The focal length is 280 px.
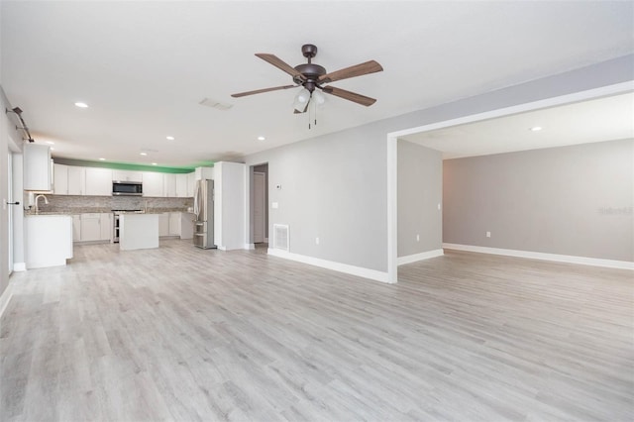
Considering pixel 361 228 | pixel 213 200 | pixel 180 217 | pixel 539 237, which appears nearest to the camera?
pixel 361 228

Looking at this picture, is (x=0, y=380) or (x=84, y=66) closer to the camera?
(x=0, y=380)

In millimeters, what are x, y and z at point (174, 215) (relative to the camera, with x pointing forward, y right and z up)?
(9680, -4897, -154)

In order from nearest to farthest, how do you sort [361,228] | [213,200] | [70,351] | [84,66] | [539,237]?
[70,351] < [84,66] < [361,228] < [539,237] < [213,200]

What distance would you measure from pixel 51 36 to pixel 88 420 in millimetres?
2737

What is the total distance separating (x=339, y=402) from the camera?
1.65 metres

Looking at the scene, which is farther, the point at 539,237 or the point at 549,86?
the point at 539,237

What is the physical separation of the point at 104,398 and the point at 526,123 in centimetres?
582

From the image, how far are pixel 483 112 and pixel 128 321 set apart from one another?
14.5 feet

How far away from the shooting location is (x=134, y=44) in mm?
2322

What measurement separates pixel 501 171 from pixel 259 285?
20.7 feet

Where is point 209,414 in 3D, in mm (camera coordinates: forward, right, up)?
(1540, -589, -1116)

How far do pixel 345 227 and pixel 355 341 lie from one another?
2.66 m

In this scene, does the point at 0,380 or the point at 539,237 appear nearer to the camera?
the point at 0,380

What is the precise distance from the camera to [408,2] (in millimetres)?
1870

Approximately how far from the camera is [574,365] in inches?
80.7

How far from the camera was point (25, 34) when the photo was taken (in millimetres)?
2188

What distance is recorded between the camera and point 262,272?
4797mm

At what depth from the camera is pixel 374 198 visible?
4.46m

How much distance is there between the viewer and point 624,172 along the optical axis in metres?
5.29

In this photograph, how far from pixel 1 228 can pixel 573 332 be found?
6.03 meters

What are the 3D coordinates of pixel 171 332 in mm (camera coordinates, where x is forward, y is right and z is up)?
(2545, -1314, -1099)

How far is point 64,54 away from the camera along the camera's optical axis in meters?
2.50
